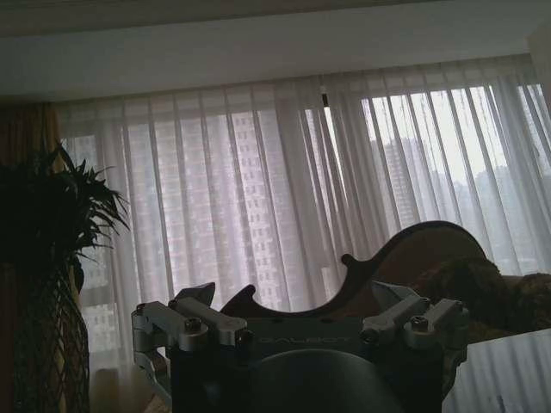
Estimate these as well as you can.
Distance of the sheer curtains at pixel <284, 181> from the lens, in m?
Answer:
2.48 meters.
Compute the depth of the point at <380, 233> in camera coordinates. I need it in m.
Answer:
2.49 meters.
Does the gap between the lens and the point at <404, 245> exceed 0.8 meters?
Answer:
Yes.
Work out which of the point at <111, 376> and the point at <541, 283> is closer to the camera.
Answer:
The point at <541, 283>.
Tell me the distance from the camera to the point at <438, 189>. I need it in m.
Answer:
2.59 meters.
